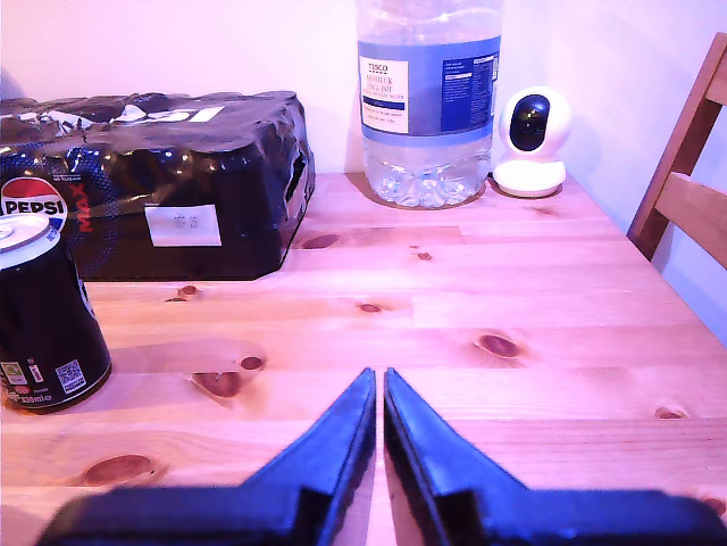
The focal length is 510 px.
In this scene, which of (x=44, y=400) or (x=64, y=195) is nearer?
(x=44, y=400)

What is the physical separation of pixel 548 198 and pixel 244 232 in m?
0.359

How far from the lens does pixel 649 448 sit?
29.3cm

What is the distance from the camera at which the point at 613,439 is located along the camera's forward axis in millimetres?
299

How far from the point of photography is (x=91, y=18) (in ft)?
2.077

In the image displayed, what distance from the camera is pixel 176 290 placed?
0.459 m

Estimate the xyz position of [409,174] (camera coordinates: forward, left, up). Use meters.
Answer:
(0.574, -0.043, 0.113)

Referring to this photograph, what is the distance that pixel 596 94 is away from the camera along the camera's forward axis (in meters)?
0.647

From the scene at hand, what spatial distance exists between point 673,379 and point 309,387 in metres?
0.241

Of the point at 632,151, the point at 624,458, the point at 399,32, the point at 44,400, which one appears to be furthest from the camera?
the point at 632,151

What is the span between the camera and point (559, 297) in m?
0.427

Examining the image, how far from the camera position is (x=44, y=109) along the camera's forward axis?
0.574 meters

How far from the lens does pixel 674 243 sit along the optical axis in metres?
0.693

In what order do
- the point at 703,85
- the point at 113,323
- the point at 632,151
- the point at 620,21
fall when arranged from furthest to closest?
the point at 632,151, the point at 620,21, the point at 703,85, the point at 113,323

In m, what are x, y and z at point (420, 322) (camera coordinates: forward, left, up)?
(0.404, -0.039, -0.037)

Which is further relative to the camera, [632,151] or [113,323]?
[632,151]

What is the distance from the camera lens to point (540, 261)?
18.93 inches

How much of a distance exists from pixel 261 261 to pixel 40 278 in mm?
194

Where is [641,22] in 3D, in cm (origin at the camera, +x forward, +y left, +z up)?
(60.5, -31.7, 29.7)

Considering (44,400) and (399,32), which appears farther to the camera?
(399,32)

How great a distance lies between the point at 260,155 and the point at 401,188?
19.4 cm

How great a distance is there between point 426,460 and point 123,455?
0.904 ft

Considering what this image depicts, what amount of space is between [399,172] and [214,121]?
0.202 metres
